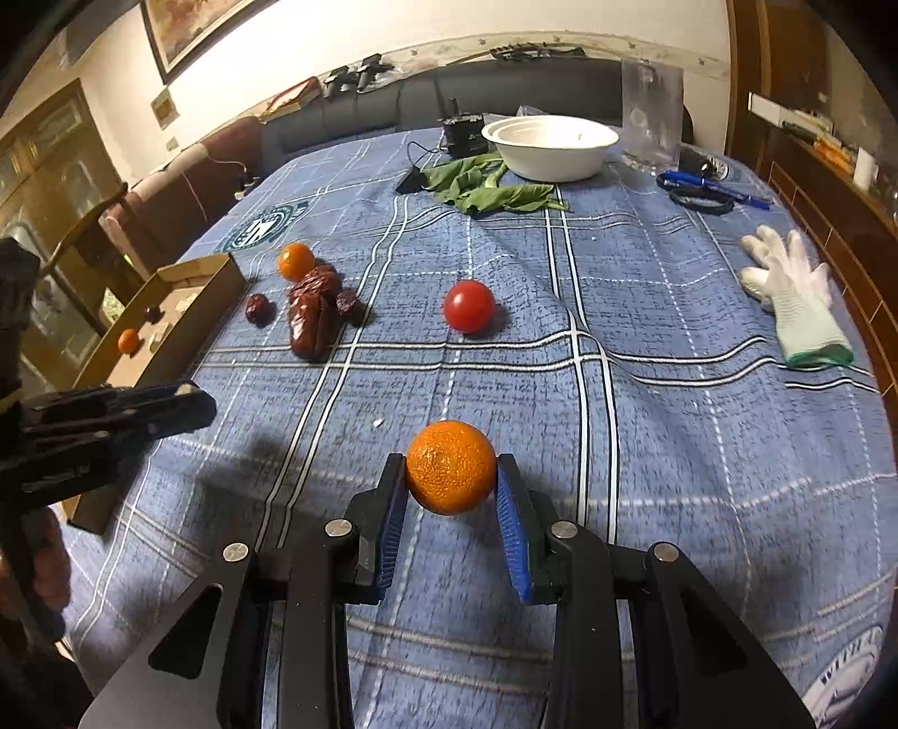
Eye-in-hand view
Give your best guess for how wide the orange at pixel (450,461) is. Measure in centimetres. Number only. 2.9
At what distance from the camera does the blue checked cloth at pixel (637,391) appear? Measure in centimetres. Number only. 14.5
